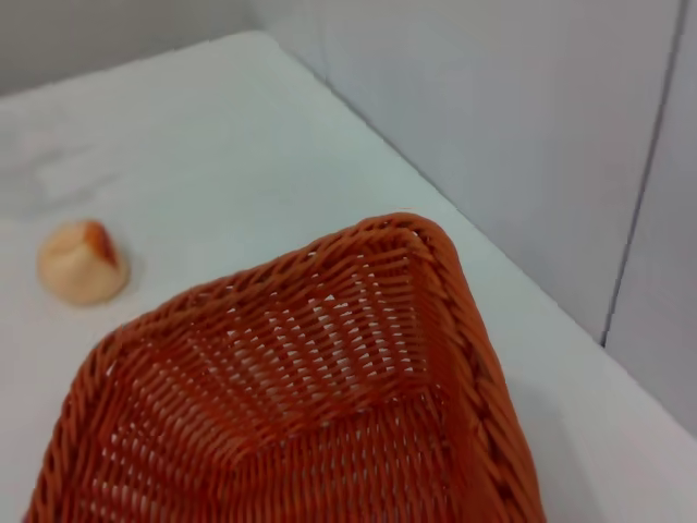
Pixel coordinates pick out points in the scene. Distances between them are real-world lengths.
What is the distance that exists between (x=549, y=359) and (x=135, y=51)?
640 millimetres

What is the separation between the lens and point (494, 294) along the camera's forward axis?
432 millimetres

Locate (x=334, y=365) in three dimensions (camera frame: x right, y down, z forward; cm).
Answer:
(-1.1, 5.5, 35.0)

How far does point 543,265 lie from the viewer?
0.42 meters

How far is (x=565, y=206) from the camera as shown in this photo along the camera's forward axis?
0.37 m

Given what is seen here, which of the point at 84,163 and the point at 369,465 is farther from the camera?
the point at 84,163

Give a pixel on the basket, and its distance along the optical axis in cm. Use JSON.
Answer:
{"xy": [305, 414], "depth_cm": 36.0}

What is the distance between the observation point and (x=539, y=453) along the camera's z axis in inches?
13.66

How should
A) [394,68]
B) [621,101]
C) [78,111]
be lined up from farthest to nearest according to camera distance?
[78,111], [394,68], [621,101]

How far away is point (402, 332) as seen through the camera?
34.5 centimetres

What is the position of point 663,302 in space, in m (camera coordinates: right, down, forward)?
(0.151, 0.019, 0.328)

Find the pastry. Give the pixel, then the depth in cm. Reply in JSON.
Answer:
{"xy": [78, 263], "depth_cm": 42.7}

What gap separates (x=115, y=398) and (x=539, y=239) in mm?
259

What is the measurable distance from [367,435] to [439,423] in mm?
39

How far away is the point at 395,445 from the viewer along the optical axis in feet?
1.14

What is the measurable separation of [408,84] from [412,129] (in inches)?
1.53

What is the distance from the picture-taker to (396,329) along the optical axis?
34.4 cm

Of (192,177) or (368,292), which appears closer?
(368,292)

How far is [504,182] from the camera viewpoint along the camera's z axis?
41.8cm
